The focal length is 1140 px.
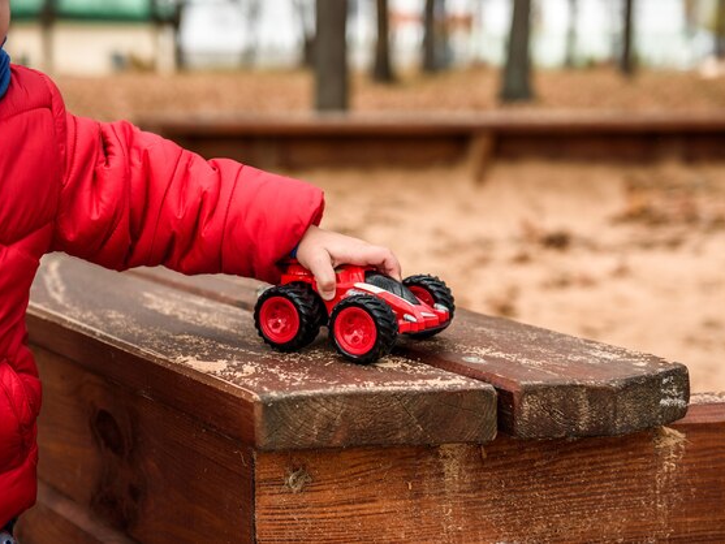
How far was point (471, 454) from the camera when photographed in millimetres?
1692

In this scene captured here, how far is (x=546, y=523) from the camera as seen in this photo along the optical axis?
69.0 inches

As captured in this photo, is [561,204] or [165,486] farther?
[561,204]

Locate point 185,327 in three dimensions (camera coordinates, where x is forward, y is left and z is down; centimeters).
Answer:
(204, 32, 10)

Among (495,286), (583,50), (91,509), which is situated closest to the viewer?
(91,509)

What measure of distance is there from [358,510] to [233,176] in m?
0.58

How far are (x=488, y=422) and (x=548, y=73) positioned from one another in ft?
87.5

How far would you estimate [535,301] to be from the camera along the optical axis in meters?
4.88

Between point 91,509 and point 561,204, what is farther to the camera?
point 561,204

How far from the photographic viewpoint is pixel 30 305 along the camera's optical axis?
2.28 metres

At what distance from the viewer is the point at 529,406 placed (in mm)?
1602

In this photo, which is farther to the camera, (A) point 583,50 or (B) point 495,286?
(A) point 583,50

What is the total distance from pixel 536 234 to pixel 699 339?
2612 millimetres

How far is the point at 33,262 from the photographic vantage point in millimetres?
1738

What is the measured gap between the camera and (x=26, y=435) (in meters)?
1.73

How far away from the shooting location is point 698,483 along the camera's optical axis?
182 cm

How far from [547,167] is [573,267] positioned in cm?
257

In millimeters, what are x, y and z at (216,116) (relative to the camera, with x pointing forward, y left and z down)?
(7983, 1021, -1090)

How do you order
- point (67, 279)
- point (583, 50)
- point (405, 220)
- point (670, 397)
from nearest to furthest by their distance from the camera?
point (670, 397), point (67, 279), point (405, 220), point (583, 50)

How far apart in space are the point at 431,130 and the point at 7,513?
6474 mm

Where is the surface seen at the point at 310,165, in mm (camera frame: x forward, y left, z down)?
(8027, 367, -748)

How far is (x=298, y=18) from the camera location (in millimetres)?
38210

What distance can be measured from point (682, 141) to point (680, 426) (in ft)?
22.9
